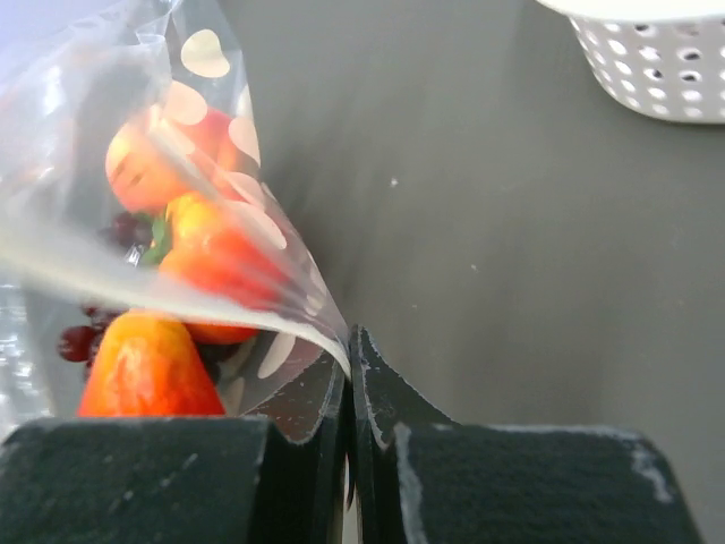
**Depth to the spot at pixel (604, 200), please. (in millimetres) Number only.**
194

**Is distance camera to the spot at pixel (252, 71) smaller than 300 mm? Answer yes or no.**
No

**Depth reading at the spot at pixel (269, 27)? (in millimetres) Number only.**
425

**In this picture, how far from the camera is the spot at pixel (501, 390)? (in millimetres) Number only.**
186

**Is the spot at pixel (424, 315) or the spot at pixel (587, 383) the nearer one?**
spot at pixel (587, 383)

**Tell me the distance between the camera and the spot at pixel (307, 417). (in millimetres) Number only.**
76

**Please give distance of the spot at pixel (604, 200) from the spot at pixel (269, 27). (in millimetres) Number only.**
367

